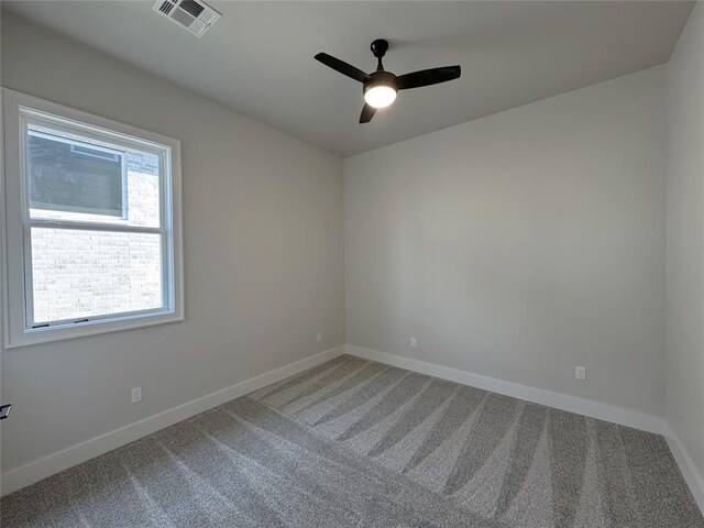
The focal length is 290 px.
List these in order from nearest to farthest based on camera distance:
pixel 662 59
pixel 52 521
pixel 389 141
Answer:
pixel 52 521
pixel 662 59
pixel 389 141

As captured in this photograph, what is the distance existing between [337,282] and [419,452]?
2435mm

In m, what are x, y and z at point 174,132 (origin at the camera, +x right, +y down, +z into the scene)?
(-1.52, -1.12, 2.50)

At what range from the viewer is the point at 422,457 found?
6.81 feet

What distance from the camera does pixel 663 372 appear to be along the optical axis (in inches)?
89.8

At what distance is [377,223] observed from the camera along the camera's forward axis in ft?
12.9

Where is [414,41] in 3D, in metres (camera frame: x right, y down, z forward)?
(0.42, -1.52, 1.99)

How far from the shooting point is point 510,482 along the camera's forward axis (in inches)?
72.2

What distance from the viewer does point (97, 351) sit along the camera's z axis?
2102 mm

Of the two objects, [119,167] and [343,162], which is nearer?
[119,167]

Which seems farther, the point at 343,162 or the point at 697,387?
the point at 343,162

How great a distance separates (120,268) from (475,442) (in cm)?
304

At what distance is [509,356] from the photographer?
296 centimetres

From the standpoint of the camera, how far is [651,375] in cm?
232

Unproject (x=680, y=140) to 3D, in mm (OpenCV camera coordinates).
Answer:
(2235, -842, 1990)

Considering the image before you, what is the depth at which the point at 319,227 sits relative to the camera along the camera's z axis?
389 cm

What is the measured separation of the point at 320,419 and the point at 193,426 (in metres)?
1.07

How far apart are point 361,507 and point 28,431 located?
2.11 metres

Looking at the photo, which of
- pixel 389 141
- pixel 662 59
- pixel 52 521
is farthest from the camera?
pixel 389 141

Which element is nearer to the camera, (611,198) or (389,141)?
(611,198)

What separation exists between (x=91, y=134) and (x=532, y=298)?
392 centimetres

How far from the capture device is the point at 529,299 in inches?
112

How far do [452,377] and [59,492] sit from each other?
3294mm
